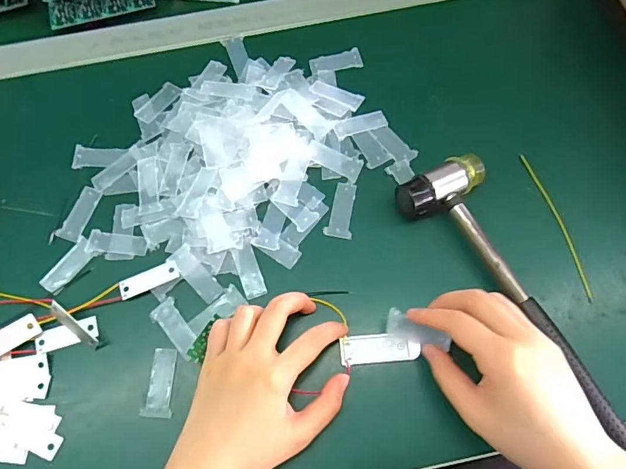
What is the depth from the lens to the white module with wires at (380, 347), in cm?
33.8
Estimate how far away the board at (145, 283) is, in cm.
35.8
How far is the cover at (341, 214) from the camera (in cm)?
37.9
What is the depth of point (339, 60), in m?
0.426
